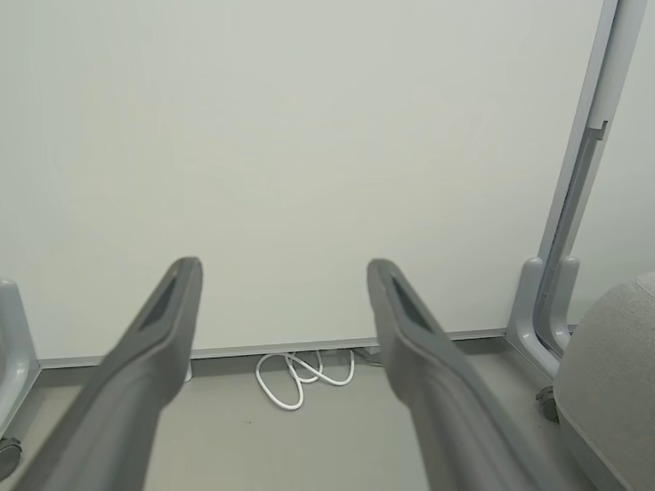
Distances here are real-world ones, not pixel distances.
the point at (x=101, y=270) / the point at (x=483, y=154) distance	67.9cm.
lens-to-point at (x=371, y=77) distance	66.8cm.
more distant: the point at (x=483, y=154) or the point at (x=68, y=51)	The point at (x=483, y=154).
Distance (the point at (x=58, y=343), the point at (x=631, y=152))	109.4cm.
the point at (x=101, y=270) depth (from camera)	70.8cm.
the point at (x=479, y=88) depth	70.9cm.
